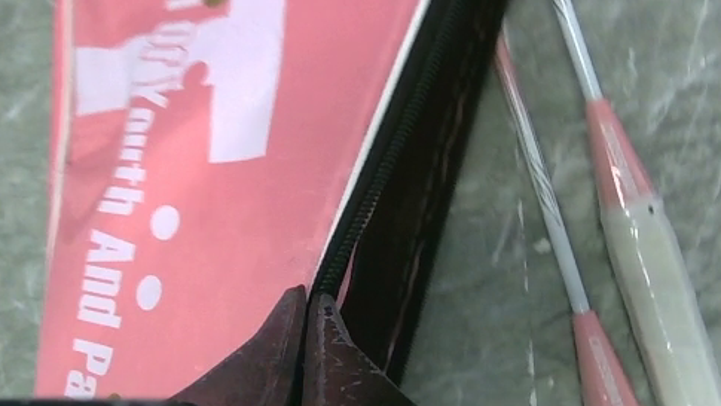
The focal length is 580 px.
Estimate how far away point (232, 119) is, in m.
0.231
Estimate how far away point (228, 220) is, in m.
0.226
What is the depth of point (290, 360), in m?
0.098
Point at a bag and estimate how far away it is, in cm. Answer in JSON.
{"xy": [272, 49], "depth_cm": 23.2}
